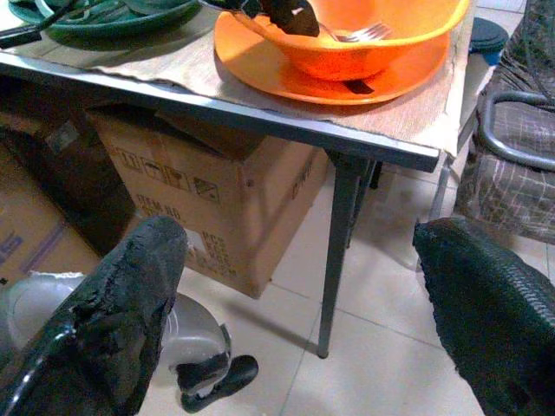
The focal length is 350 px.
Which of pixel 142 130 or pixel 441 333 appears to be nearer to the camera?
pixel 441 333

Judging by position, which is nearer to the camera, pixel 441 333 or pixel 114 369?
pixel 114 369

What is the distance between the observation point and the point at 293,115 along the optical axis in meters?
0.29

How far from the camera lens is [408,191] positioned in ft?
3.60

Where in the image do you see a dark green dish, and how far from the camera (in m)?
(95, 16), 0.423 m

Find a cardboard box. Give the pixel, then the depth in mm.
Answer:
[212,185], 654 mm

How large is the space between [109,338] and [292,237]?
942 millimetres

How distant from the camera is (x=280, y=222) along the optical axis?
0.86 metres

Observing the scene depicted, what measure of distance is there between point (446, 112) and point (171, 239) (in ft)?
0.88

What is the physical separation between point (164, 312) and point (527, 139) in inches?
30.32

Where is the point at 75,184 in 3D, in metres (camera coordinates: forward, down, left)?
(1.041, -0.061, 0.595)

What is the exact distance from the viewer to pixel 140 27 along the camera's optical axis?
1.265ft

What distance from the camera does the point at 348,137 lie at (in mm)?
272

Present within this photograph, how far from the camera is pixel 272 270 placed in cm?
94.1

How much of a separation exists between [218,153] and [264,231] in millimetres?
258

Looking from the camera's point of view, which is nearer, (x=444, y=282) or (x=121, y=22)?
(x=444, y=282)

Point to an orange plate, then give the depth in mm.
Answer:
(261,66), 330 mm

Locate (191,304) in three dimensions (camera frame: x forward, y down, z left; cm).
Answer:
(46.7, 13.2, 11.3)

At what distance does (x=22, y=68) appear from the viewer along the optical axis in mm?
381

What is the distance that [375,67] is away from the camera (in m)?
0.28
